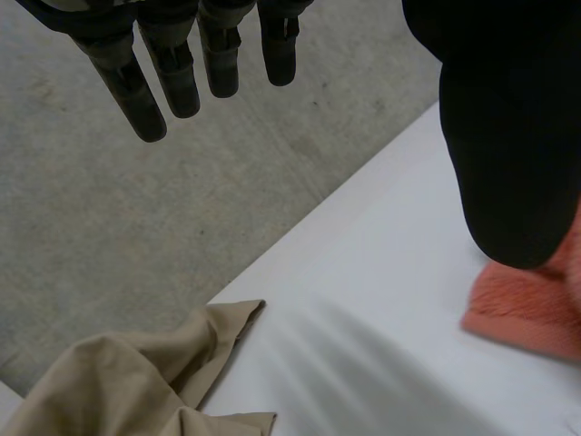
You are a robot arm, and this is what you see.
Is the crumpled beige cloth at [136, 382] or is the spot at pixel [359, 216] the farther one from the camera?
spot at pixel [359, 216]
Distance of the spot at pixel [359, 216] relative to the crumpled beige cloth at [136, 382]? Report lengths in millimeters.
333
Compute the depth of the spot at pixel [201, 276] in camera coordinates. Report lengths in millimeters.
614
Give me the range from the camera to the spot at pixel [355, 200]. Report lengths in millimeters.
562
